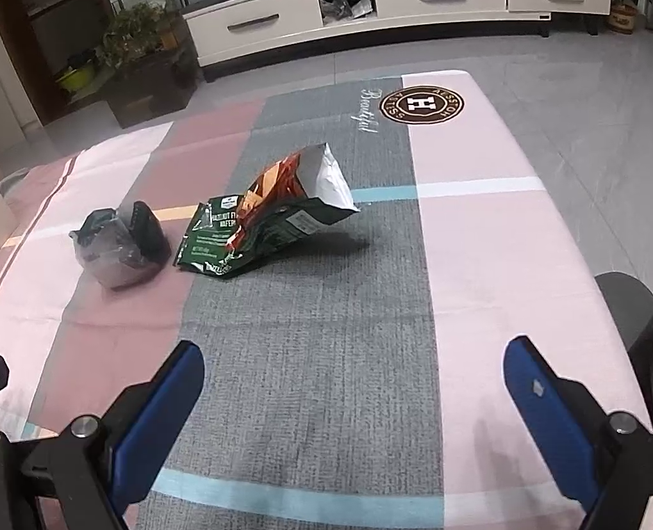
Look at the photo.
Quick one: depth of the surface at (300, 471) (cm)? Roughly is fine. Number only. 17
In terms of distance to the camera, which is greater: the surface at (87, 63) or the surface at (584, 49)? surface at (87, 63)
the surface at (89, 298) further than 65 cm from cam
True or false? False
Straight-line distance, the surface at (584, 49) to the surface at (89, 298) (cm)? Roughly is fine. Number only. 198
